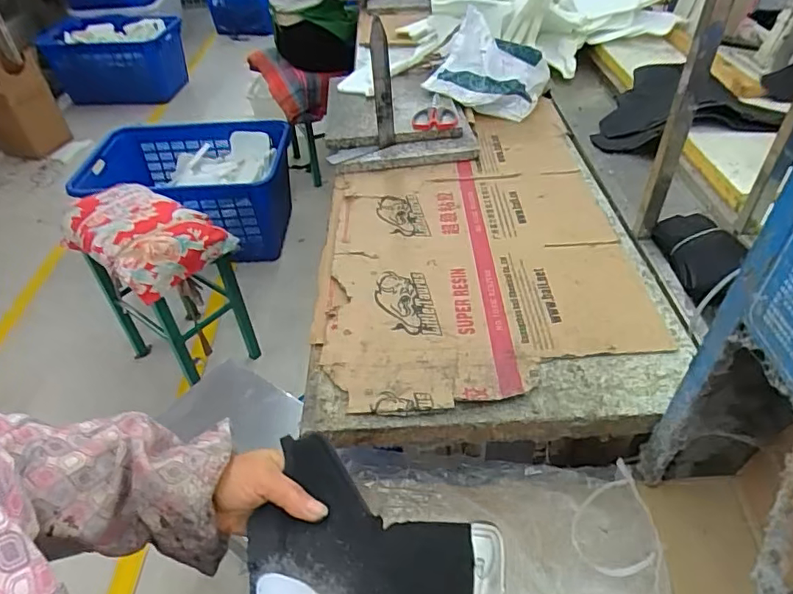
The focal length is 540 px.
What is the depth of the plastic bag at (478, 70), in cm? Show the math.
Edge pixels: (447, 47), (538, 102)
Physical size ≈ 26.6 cm
Size in pixels = √((538 − 447)² + (102 − 47)²) = 106 px
Distance = focal length × physical size ÷ size in pixels = 540 × 26.6 ÷ 106 = 135.5 cm
